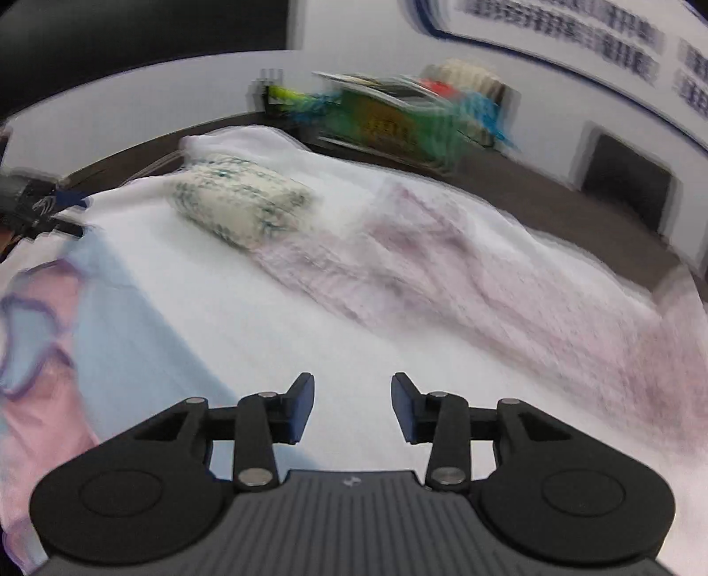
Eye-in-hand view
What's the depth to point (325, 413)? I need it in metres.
0.219 metres.
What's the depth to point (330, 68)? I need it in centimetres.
229.5 centimetres.
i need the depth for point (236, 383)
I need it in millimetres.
229 millimetres.
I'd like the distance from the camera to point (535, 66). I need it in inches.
61.7 inches.
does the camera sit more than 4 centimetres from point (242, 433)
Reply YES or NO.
YES.
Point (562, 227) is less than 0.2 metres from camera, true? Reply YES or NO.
NO.
